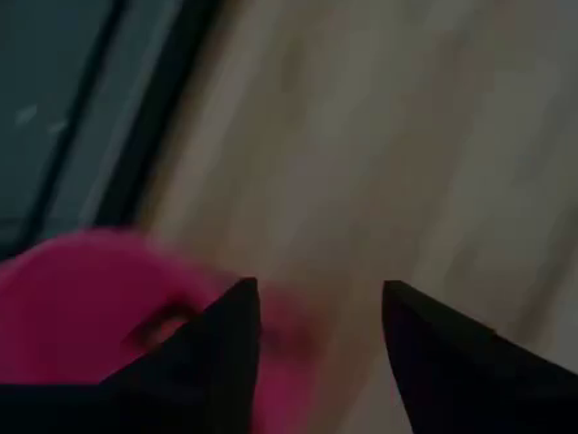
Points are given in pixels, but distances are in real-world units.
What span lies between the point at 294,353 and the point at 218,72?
0.187 meters

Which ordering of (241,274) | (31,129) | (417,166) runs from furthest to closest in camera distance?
(31,129), (241,274), (417,166)

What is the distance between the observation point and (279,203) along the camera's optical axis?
257 millimetres

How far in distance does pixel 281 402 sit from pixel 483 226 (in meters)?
0.149

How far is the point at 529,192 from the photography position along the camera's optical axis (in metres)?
0.214

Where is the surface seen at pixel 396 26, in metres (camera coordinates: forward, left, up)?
(0.248, -0.063, 0.111)

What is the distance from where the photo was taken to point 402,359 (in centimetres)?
9.1

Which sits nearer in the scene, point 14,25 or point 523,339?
point 523,339

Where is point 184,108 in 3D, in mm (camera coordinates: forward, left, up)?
(288, 71, 73)

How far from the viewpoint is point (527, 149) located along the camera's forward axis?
0.217 m

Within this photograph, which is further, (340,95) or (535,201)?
(340,95)

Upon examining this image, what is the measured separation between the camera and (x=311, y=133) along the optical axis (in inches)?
10.09

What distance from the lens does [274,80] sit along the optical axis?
269mm

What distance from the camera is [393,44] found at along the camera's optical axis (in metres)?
0.247

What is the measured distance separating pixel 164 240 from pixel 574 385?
254 mm

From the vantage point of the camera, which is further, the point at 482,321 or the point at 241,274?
the point at 241,274

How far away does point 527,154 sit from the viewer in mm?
217

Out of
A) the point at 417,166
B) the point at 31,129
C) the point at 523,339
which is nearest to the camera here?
the point at 523,339

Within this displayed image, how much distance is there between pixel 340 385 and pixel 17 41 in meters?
1.809

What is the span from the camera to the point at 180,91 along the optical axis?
0.289 m

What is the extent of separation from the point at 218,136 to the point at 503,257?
0.602 feet

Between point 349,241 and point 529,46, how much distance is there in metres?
0.141

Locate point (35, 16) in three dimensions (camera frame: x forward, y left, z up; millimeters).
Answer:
(1521, 913, 722)
